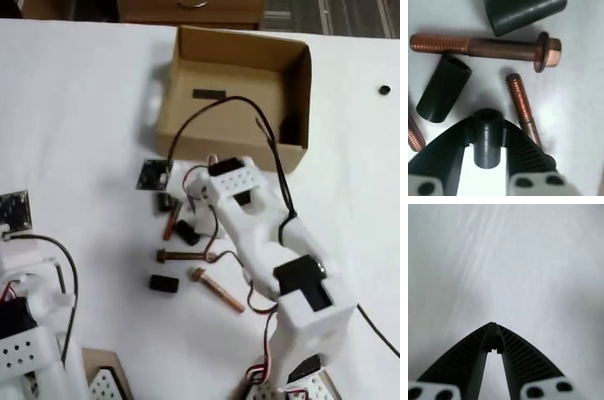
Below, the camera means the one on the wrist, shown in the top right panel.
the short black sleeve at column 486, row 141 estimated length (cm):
3.7
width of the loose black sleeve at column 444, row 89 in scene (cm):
1.8
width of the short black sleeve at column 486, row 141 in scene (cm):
1.7
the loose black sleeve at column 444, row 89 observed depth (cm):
10.1
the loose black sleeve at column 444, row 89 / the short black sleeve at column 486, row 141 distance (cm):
3.8
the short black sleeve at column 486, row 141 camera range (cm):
10.8
